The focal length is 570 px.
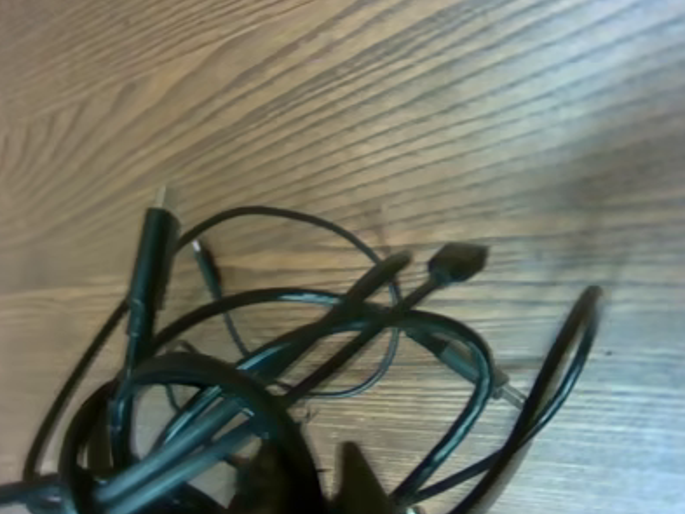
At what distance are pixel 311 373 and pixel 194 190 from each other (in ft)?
0.437

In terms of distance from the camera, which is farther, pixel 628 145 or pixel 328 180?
pixel 328 180

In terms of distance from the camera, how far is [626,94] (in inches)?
9.12

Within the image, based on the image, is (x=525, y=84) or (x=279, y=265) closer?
(x=525, y=84)

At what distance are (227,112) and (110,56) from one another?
0.096m

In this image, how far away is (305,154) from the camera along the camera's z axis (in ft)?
1.003

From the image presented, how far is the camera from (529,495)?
0.300m

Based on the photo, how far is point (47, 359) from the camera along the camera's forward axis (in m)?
0.472

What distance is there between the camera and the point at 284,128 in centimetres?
30.8

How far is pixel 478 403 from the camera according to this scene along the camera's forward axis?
280mm

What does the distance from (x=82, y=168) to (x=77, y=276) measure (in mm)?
87

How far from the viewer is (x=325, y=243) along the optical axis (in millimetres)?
315

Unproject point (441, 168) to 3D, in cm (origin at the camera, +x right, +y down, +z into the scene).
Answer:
(4.8, -4.3, 27.4)

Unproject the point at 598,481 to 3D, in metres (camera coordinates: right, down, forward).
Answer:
(0.126, 0.111, 0.280)

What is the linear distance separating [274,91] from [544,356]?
0.638 ft

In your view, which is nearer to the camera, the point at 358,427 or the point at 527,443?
the point at 527,443

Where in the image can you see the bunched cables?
(180, 408)

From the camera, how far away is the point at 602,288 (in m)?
0.255
